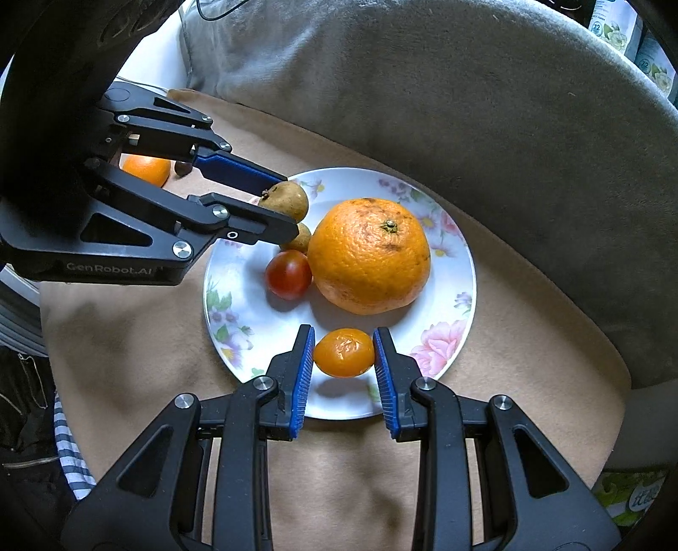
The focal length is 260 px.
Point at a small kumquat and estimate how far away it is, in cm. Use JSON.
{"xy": [344, 353], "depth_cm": 11.1}
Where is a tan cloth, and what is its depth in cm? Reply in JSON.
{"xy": [127, 339], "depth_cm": 16.7}
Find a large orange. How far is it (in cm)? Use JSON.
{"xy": [369, 254], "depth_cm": 13.1}
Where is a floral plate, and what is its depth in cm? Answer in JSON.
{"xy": [460, 271], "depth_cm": 15.6}
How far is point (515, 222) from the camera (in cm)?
15.9
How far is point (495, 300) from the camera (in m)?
0.164
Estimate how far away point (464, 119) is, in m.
0.133
